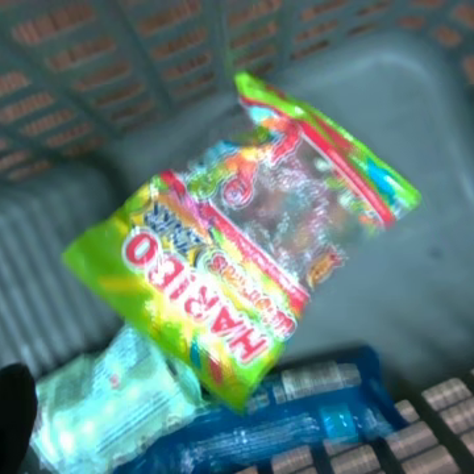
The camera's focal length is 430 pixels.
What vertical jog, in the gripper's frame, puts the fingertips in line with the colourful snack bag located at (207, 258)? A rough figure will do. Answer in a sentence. The up/down move of the end effector in its own frame that lines it up with the colourful snack bag located at (207, 258) is 5 centimetres down.
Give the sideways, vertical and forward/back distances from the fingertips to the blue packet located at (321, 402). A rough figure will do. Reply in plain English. Should be 4 centimetres to the right, 13 centimetres down and 12 centimetres forward.
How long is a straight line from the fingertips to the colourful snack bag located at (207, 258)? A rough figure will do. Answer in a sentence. That's about 16 centimetres.
